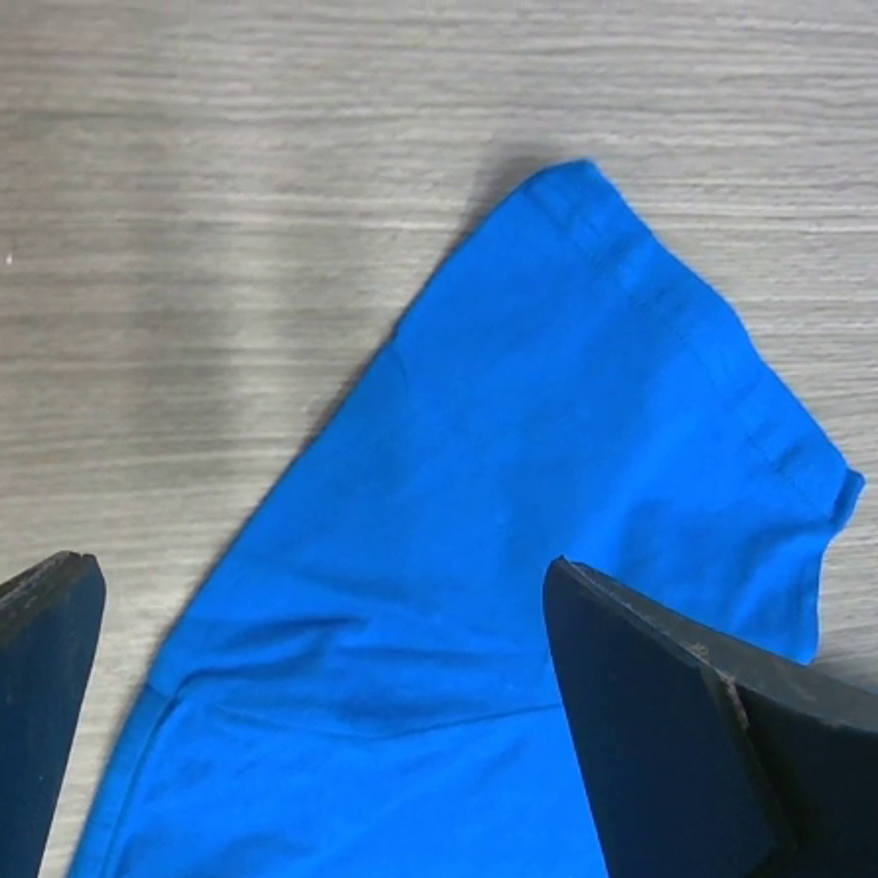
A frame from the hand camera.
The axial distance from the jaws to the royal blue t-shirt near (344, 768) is 0.6 centimeters.
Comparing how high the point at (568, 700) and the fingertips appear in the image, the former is lower.
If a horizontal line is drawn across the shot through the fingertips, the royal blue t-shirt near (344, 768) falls below it.
